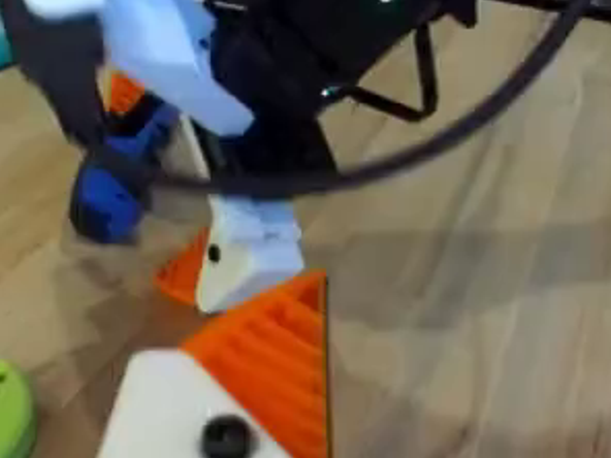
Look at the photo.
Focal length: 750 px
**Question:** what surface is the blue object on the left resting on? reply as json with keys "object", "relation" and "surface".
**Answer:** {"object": "blue object", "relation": "on", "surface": "wooden-looking surface"}

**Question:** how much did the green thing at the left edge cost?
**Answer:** can't tell from the photo

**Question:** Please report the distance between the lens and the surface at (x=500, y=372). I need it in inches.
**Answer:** 15.7in.

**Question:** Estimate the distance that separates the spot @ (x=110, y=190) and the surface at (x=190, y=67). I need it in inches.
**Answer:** 7.0in.

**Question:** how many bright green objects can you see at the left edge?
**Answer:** there is one bright green object at the left edge.

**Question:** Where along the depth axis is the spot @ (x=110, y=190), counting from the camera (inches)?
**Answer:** 17.8in.

